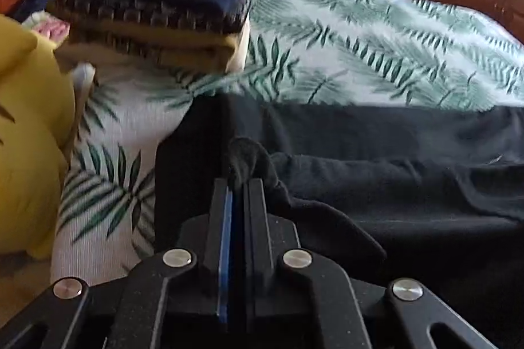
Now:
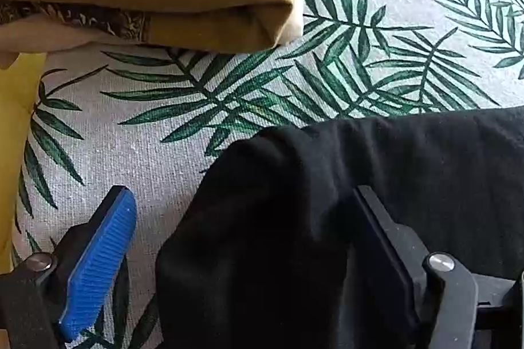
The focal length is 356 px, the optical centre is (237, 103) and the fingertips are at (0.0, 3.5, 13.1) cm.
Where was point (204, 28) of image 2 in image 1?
[189, 58]
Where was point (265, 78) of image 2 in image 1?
[219, 87]
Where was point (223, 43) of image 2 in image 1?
[198, 66]
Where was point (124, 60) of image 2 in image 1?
[146, 72]
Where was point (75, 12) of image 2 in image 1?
[123, 41]
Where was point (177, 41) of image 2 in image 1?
[175, 63]
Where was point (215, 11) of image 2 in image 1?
[195, 49]
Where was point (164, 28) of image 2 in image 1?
[168, 56]
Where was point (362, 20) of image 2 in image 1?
[282, 64]
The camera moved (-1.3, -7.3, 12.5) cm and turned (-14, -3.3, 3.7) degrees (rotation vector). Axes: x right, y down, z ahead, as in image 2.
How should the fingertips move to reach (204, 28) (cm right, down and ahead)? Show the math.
In image 1: (189, 58)
Lens distortion: small
Without the rotation = (189, 58) rotated by (14, 3.3, -3.7) degrees = (202, -32)
Shift in y = -32 - 28 = -60 px
Pixels from centre = -32 - 103 = -135 px
Depth = (focal length * move down - pixels from centre * move ahead) / shift = (356 * (-7.3) - (-135) * 12.5) / (-60) = (-2598.8 - (-1687.5)) / (-60) = -911.3 / (-60) = 15.2 cm
Right of the camera = (x - centre x) * depth / focal length = (204 - 237) * 15.2 / 356 = -1.4 cm
Down from the camera = (y - centre y) * depth / focal length = (28 - 103) * 15.2 / 356 = -3.2 cm
From the fingertips = (right, down, depth) - fingertips = (-1.4, -3.2, 15.2) - (0.0, 3.5, 13.1) = (-1.4, -6.7, 2.1) cm
Between the fingers? no
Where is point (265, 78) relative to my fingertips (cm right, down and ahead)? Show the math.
In image 1: (219, 87)
Lens distortion: small
Without the rotation = (219, 87) rotated by (14, 3.3, -3.7) degrees = (235, -2)
Shift in y = -2 - 78 = -80 px
Pixels from centre = -2 - 103 = -105 px
Depth = (focal length * move down - pixels from centre * move ahead) / shift = (356 * (-7.3) - (-105) * 12.5) / (-80) = (-2598.8 - (-1312.5)) / (-80) = -1286.3 / (-80) = 16.1 cm
Right of the camera = (x - centre x) * depth / focal length = (265 - 237) * 16.1 / 356 = 1.3 cm
Down from the camera = (y - centre y) * depth / focal length = (78 - 103) * 16.1 / 356 = -1.1 cm
From the fingertips = (right, down, depth) - fingertips = (1.3, -1.1, 16.1) - (0.0, 3.5, 13.1) = (1.3, -4.6, 3.0) cm
Between the fingers? no
